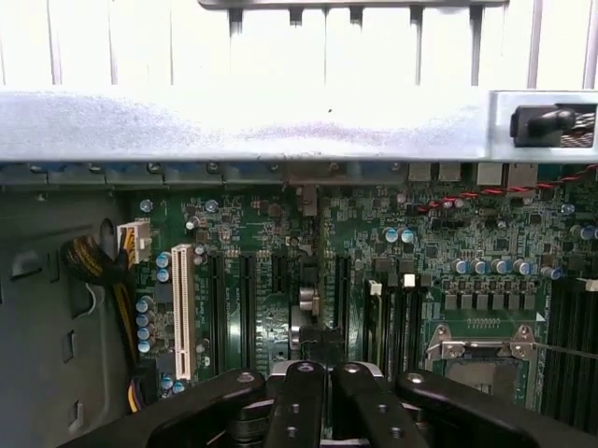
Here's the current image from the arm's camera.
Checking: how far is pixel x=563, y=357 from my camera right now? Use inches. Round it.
10 inches

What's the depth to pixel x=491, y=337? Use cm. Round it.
24 centimetres

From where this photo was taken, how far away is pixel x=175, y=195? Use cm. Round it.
23 centimetres

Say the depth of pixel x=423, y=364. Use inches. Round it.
10 inches

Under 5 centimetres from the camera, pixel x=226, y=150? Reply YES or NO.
NO

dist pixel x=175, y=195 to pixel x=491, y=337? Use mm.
227 millimetres

